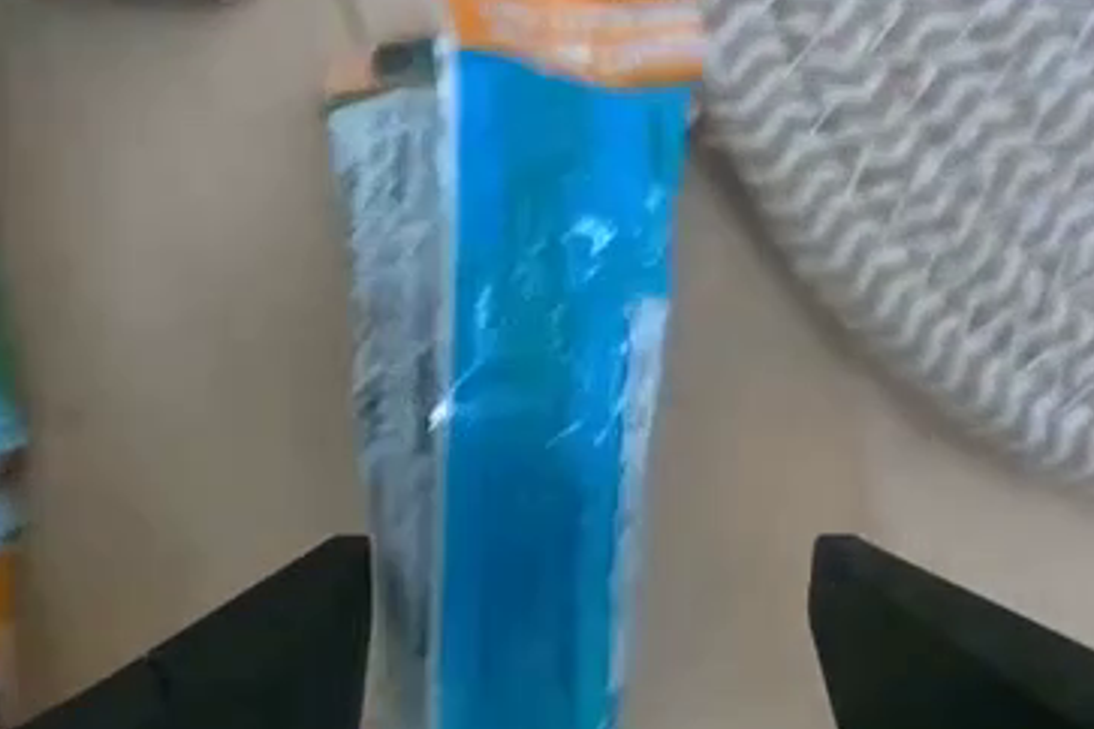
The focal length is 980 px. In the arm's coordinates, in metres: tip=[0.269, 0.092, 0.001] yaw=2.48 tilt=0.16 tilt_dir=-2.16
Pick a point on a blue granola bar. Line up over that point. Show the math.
Blue granola bar: pixel (543, 432)
Where the gripper would land: (597, 575)
Error right in the picture ≈ -0.006 m
Error up in the picture ≈ 0.019 m
Picture right, in the arm's axes = (cos(yaw), sin(yaw)) = (cos(2.48), sin(2.48)) = (-0.789, 0.614)
Picture up, in the arm's axes = (-sin(yaw), cos(yaw)) = (-0.614, -0.789)
Move = error right · picture right + error up · picture up = -0.006 · (-0.789, 0.614) + 0.019 · (-0.614, -0.789) = (-0.007, -0.019) m
Goal = tip + move = (0.269, 0.092) + (-0.007, -0.019) = (0.262, 0.073) m
Distance to move = √((-0.007)² + (-0.019)²) = 0.02025 m
Already lined up (within 0.02 m)? 0.02025 ≥ 0.02, so no
